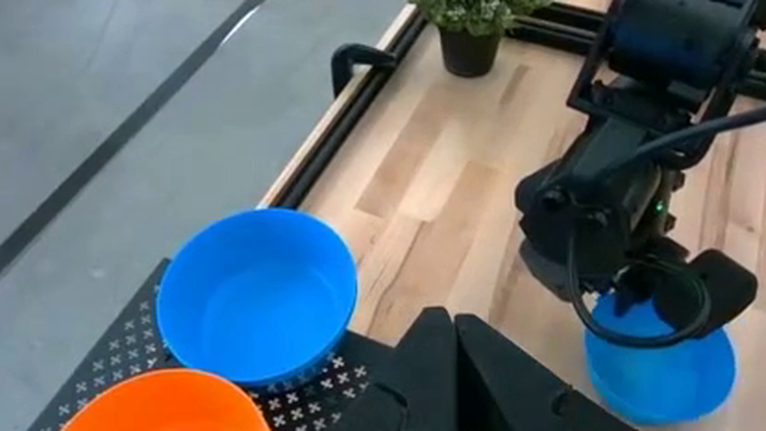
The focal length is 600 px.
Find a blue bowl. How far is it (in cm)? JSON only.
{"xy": [258, 293], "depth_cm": 40.4}
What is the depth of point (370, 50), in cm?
73.6
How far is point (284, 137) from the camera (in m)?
1.891
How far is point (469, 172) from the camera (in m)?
0.658
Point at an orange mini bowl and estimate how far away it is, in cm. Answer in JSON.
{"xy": [174, 415], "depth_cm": 33.0}
